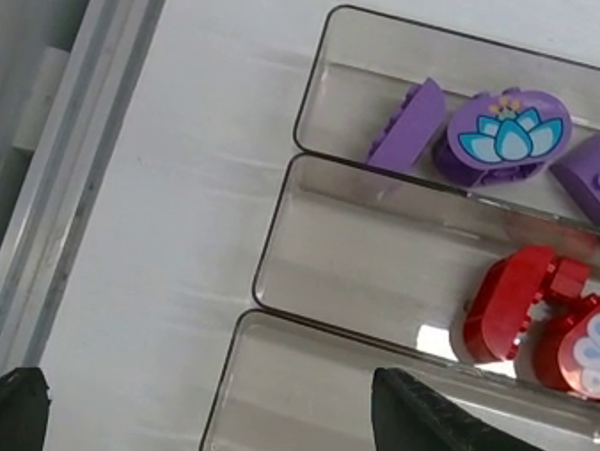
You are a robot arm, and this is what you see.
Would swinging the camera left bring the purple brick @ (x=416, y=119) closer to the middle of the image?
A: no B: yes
A

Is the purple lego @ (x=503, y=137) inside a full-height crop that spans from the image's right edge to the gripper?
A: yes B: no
A

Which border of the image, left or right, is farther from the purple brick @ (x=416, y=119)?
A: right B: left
B

